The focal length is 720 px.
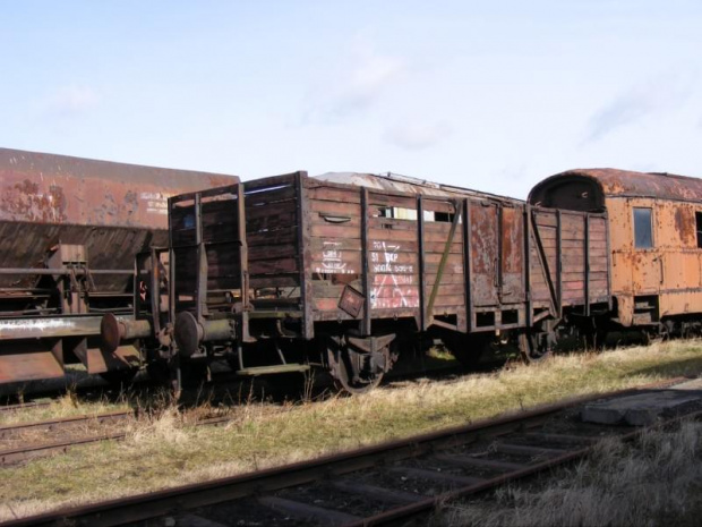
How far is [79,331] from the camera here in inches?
389

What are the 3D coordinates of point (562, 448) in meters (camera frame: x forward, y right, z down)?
(6.41, 1.87, 1.64)

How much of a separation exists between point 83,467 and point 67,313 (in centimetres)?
415

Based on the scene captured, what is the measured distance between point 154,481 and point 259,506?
1.42 meters

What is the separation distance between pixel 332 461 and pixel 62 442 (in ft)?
11.1

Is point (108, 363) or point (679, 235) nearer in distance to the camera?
point (108, 363)

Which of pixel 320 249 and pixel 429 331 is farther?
pixel 429 331

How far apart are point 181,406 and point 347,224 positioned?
3.31 m

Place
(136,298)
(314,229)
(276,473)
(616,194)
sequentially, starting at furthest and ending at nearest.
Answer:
(616,194) > (136,298) > (314,229) > (276,473)

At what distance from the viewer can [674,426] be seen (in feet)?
22.6

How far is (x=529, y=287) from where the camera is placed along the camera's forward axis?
11570mm

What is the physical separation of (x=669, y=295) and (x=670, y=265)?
0.60 m

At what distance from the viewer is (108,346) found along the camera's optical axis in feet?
30.1

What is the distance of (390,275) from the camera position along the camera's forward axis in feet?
30.5

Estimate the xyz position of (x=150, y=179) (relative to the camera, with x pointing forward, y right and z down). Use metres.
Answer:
(11.69, -3.25, -1.35)

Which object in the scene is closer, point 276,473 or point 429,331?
point 276,473

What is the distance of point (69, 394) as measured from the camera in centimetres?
1006

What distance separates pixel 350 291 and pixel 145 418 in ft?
9.21

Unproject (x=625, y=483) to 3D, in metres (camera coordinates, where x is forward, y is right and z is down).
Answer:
(4.99, 1.89, 1.51)

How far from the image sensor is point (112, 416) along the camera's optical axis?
29.2 feet

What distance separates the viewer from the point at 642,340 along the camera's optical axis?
1592 centimetres

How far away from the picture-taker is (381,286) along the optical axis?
9180 mm

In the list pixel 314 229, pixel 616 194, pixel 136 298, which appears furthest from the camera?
pixel 616 194
